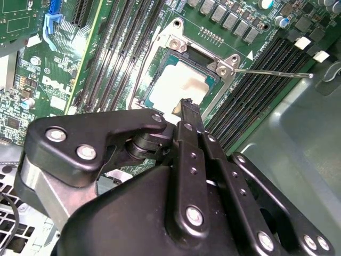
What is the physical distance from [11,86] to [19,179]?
15.2cm

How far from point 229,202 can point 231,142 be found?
0.483 feet

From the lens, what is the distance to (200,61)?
0.582 ft

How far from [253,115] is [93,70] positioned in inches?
5.99

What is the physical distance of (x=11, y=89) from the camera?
194mm

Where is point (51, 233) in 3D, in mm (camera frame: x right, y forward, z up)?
(-134, 237, -121)

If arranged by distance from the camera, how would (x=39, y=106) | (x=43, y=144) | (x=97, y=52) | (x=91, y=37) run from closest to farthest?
1. (x=43, y=144)
2. (x=91, y=37)
3. (x=97, y=52)
4. (x=39, y=106)

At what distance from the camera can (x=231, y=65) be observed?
0.587 ft

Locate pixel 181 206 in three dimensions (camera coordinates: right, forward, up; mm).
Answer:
(4, 65, -25)

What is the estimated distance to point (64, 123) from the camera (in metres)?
0.078

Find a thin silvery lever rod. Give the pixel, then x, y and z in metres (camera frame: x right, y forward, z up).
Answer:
[272, 72], at (0.066, 0.135, 0.035)

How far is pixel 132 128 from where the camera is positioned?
9.9 cm

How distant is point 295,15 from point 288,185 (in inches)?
5.10

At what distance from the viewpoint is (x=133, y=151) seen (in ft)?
0.369

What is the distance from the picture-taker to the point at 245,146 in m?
0.222

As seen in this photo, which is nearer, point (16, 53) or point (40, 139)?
point (40, 139)

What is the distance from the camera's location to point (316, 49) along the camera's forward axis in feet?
0.506

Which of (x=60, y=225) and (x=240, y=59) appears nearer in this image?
(x=60, y=225)
